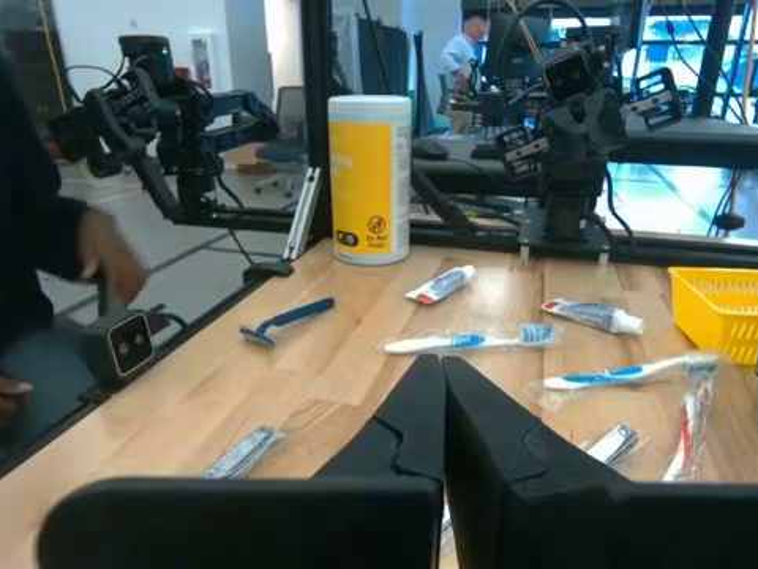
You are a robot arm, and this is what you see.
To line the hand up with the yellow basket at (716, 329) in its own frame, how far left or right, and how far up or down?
Right: 26.7 cm / down: 13.5 cm.
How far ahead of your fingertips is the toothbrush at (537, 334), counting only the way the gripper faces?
34.2 cm.
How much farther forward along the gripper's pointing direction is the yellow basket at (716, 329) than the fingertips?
31.0 cm.
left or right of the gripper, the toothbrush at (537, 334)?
Right.
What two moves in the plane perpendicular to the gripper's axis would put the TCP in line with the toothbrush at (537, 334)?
Right: 12.0 cm / down: 15.5 cm.
